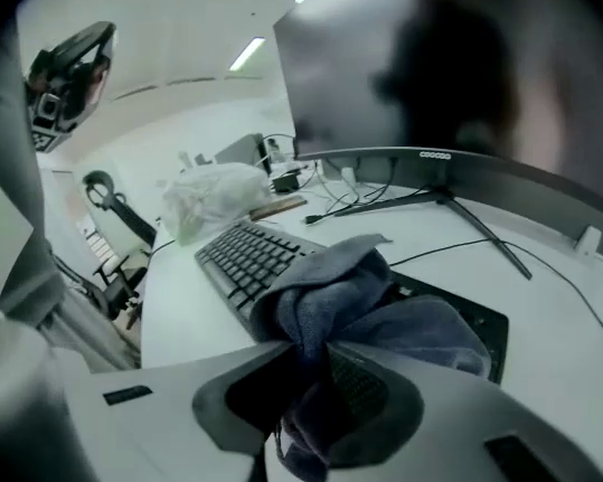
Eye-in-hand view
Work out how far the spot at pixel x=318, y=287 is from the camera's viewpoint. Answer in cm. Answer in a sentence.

Looking through the camera, the spot at pixel x=318, y=287 is about 11 centimeters away.

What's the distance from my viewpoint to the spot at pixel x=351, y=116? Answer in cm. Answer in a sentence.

The camera sees the spot at pixel x=351, y=116 at a depth of 25 centimeters.

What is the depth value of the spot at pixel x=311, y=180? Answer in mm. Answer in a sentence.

Looking through the camera, the spot at pixel x=311, y=180 is about 576 millimeters away.

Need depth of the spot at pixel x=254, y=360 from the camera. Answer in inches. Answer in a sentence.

The spot at pixel x=254, y=360 is at a depth of 3 inches.

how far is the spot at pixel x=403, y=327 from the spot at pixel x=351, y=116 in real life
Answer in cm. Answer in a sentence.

As the crow flies, the spot at pixel x=351, y=116 to the spot at pixel x=403, y=327 is 32 centimeters.

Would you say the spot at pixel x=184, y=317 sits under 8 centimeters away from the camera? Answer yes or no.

No

